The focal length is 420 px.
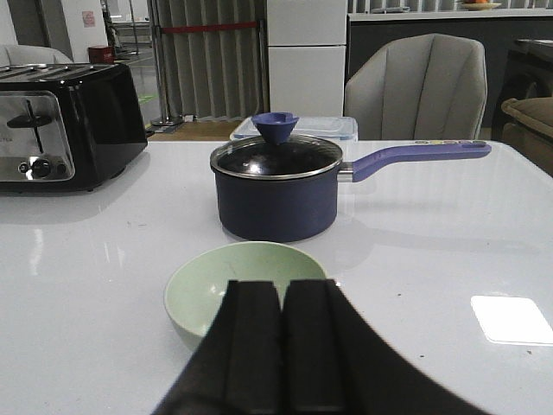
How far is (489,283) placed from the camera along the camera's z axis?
0.439m

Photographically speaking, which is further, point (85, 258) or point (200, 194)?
point (200, 194)

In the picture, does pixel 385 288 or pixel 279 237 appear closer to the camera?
pixel 385 288

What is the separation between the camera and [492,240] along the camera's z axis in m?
0.514

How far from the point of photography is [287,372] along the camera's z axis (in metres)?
0.085

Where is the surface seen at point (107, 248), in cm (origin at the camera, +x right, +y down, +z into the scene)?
(-20.5, 6.3, 52.8)

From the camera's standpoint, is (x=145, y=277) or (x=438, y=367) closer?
(x=438, y=367)

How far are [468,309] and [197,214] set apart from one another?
364 millimetres

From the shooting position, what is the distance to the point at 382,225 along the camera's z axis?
1.829 feet

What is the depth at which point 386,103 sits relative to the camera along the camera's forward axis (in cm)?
158.3

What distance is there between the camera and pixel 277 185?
482mm

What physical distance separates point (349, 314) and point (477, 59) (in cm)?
149.5

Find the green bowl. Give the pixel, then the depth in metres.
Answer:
(216, 285), 0.413 metres

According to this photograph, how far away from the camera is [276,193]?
1.598ft

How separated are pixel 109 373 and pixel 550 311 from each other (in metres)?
0.393

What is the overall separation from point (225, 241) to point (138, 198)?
0.206 meters

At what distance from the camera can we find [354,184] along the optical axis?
2.259 ft

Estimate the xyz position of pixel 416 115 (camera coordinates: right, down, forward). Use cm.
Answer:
(52.4, -30.2, 157.3)
